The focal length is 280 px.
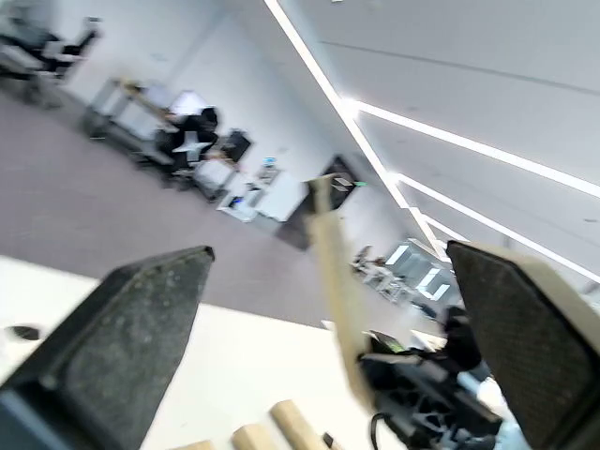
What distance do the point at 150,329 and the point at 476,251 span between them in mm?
94

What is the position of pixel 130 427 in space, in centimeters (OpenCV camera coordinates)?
(-4.5, 4.6, 6.9)

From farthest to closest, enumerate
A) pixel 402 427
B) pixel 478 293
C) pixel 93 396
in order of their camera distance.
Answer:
pixel 402 427, pixel 478 293, pixel 93 396

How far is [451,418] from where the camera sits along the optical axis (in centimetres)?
21.6

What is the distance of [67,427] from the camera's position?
5.4 cm

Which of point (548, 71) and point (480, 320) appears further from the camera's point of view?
point (548, 71)

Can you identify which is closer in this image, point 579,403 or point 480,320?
point 579,403

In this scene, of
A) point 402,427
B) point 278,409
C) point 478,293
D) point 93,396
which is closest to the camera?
point 93,396

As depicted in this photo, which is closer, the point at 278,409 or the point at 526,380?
the point at 526,380

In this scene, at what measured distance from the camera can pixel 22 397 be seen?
50 mm

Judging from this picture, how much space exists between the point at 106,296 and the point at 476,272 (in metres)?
0.099

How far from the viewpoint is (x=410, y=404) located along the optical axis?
22.2 cm

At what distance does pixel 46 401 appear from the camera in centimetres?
5.1

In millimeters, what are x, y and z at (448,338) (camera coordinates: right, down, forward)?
(114, 87, 248)

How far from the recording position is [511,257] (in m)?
0.076

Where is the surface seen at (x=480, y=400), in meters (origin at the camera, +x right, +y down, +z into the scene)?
(0.129, 0.128, 0.225)

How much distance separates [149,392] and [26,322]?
36.2 cm

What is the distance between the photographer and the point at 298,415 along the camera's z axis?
0.445 m

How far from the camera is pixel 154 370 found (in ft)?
0.247

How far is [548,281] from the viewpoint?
0.068 m

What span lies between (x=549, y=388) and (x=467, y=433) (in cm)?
19.4

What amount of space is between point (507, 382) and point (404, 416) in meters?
0.176
